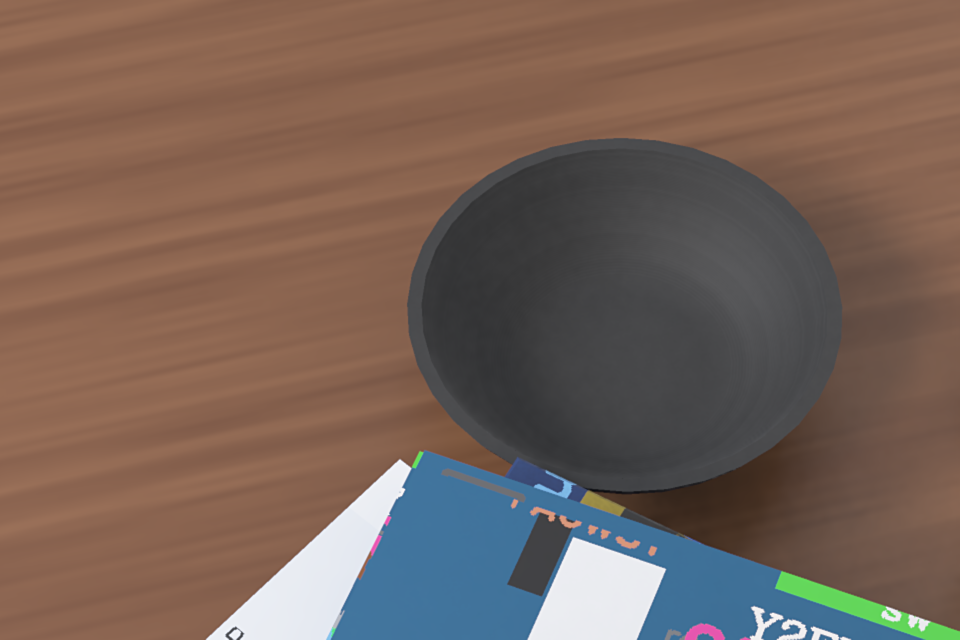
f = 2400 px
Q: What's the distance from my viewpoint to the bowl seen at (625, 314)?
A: 20.5 in
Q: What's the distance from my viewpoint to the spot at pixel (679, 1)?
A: 22.8 in
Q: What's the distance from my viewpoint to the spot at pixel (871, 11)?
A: 22.7 in
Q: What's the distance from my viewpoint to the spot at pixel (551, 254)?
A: 20.7 in
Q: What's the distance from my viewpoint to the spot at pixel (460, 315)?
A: 20.1 in
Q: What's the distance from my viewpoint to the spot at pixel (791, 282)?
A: 20.1 in
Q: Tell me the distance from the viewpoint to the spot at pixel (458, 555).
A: 16.7 in
